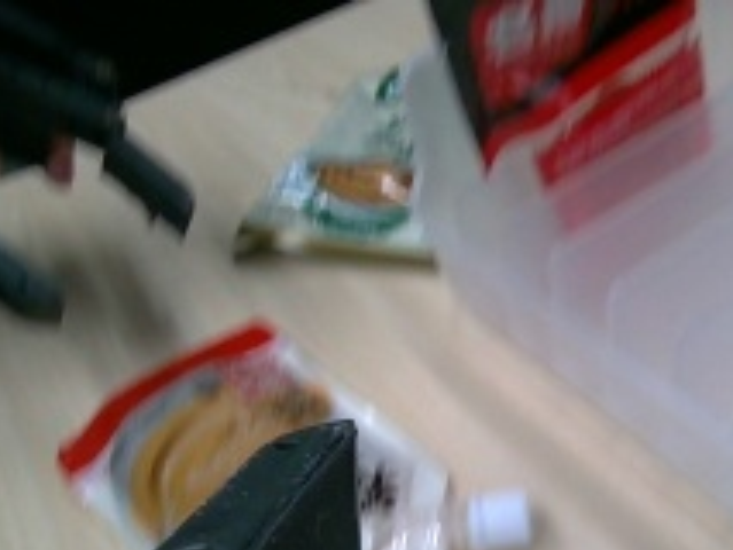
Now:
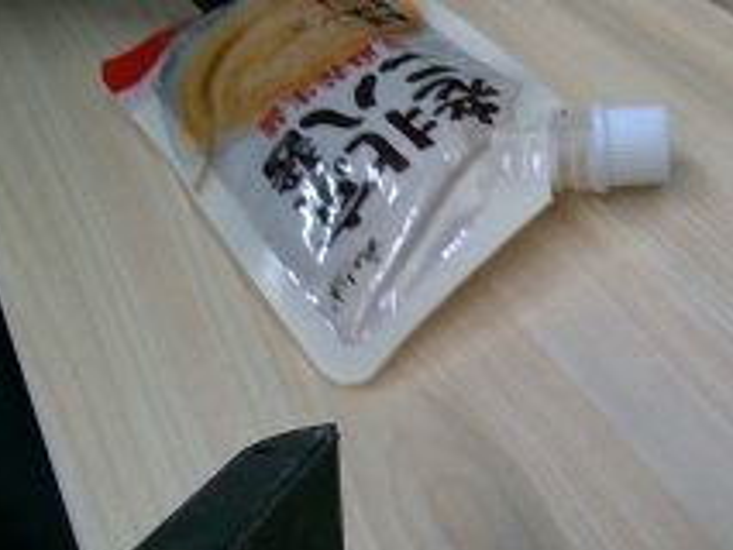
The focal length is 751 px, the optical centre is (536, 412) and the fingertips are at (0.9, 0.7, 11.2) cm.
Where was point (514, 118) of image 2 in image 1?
[410, 499]
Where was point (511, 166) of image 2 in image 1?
out of view
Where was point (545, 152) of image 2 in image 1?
[438, 532]
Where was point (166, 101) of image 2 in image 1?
[118, 488]
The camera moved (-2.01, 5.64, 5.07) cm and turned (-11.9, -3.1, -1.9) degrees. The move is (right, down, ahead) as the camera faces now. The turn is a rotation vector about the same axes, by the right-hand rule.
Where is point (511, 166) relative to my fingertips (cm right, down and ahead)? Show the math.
Same point in image 1: out of view, so can't triangulate
Estimated depth ~ 17.1 cm
Right of the camera = (x - centre x) * depth / focal length = (511 - 536) * 17.1 / 751 = -0.6 cm
Down from the camera = (y - centre y) * depth / focal length = (166 - 412) * 17.1 / 751 = -5.6 cm
From the fingertips = (right, down, depth) - fingertips = (-0.6, -5.6, 17.1) - (0.9, 0.7, 11.2) = (-1.5, -6.3, 5.9) cm
Between the fingers? no
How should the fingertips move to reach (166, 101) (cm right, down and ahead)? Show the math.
Same point in image 1: (118, 488)
Lens distortion: small
Without the rotation = (118, 488) rotated by (11.9, 3.1, 1.9) degrees = (169, 319)
Parallax in y = 319 - 101 = 218 px
Pixels from centre = 319 - 412 = -93 px
Depth = (focal length * move down - pixels from centre * move ahead) / parallax = (751 * 5.64 - (-93) * 5.07) / 218 = (4235.64 - (-471.51)) / 218 = 4707.15 / 218 = 21.6 cm
Right of the camera = (x - centre x) * depth / focal length = (166 - 536) * 21.6 / 751 = -10.6 cm
Down from the camera = (y - centre y) * depth / focal length = (101 - 412) * 21.6 / 751 = -8.9 cm
From the fingertips = (right, down, depth) - fingertips = (-10.6, -8.9, 21.6) - (0.9, 0.7, 11.2) = (-11.5, -9.6, 10.4) cm
Between the fingers? no
